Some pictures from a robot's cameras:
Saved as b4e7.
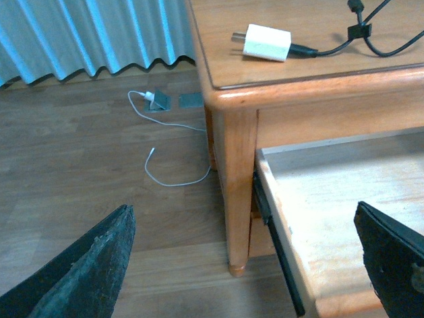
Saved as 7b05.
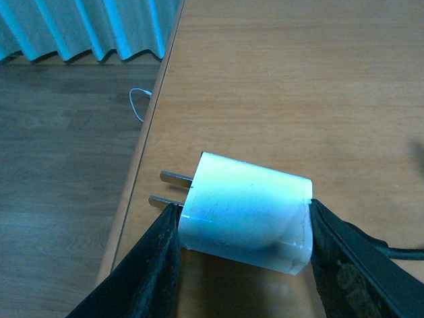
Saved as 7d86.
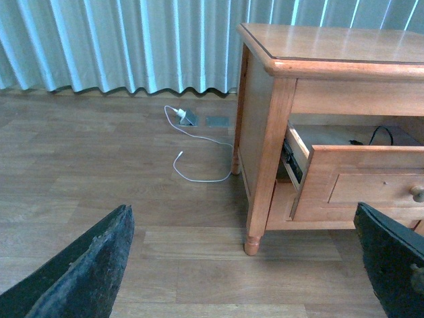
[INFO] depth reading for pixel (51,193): 89.5 cm
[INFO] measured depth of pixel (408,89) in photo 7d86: 44.0 cm
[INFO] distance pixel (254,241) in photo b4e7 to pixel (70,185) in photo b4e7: 67.1 cm
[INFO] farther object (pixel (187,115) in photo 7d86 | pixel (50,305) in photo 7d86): pixel (187,115) in photo 7d86
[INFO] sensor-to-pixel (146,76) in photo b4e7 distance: 137.8 cm
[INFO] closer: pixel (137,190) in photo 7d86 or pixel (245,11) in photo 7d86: pixel (137,190) in photo 7d86
